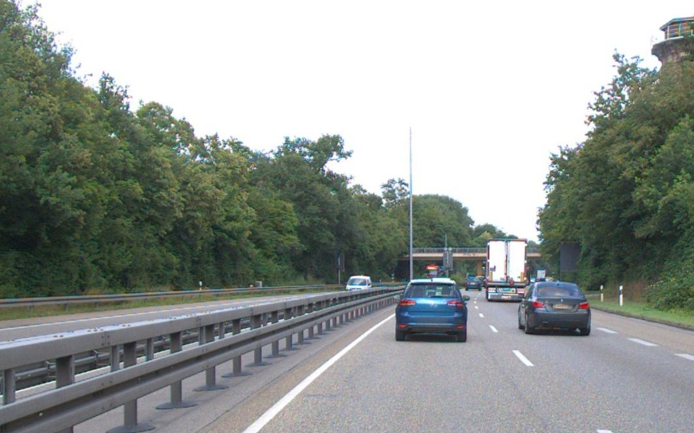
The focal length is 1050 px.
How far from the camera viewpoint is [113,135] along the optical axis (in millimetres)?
65348

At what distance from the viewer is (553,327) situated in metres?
28.4

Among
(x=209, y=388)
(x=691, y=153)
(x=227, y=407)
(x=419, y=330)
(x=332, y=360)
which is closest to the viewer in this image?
(x=227, y=407)

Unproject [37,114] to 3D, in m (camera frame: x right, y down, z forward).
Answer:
(-13.45, -4.19, 47.65)

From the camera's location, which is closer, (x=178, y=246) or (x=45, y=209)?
(x=45, y=209)

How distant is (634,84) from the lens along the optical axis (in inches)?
2282

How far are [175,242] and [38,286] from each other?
995 inches

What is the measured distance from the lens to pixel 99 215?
180 ft

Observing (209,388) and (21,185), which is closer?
(209,388)

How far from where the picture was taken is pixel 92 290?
188 ft

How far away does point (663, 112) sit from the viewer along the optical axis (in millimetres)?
56325

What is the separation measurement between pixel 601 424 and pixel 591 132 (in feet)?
187

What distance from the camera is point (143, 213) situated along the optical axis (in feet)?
220

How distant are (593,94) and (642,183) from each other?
12.2 m

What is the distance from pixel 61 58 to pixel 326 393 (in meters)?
42.7

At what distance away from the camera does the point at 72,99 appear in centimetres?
5577

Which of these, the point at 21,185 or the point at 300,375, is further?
the point at 21,185

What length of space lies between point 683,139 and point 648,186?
2.95m

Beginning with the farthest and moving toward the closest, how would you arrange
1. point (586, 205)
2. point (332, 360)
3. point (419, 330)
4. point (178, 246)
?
point (178, 246) > point (586, 205) > point (419, 330) > point (332, 360)

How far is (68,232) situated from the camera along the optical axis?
52056 mm

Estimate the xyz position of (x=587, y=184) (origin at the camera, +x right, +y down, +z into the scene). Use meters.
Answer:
(14.59, -1.88, 63.09)

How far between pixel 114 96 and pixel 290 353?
47137 millimetres

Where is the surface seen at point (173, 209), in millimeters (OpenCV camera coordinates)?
(-10905, -360, 67972)
